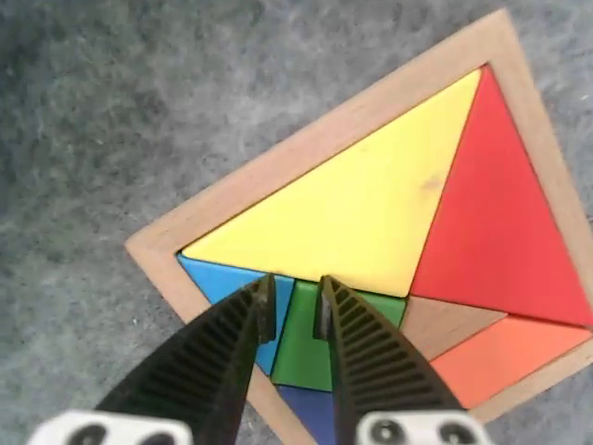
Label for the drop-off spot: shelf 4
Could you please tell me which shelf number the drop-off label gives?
The drop-off label gives shelf 4.
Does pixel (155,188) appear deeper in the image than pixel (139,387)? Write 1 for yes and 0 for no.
1
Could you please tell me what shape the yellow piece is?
A triangle
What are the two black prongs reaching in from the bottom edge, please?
The gripper's fingers
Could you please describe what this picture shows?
Colourful flat puzzle pieces sit in a wooden frame on a mottled grey surface, with a dark gripper reaching in from the bottom.
